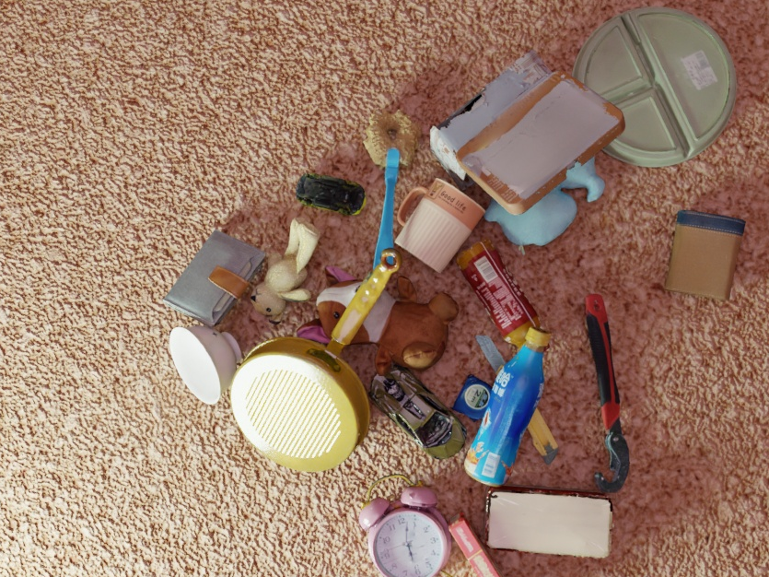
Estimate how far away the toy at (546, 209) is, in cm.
117.3
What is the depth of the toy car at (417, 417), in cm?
117.9
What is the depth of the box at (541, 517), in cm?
113.8
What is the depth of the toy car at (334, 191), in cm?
121.0
